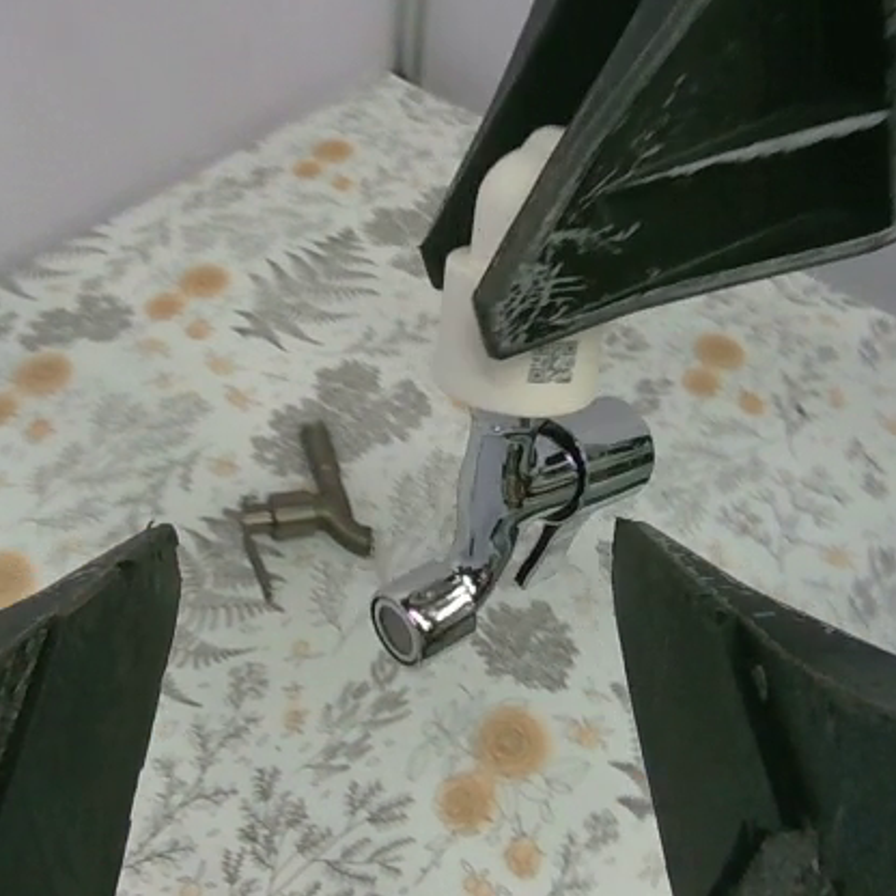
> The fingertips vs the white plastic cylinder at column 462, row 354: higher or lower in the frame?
lower
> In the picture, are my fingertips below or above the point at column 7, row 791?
above
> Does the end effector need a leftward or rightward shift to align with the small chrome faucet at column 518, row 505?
right
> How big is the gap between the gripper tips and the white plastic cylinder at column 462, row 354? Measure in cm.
5.2 cm
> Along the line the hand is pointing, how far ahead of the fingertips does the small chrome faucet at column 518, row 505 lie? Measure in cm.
3.7 cm
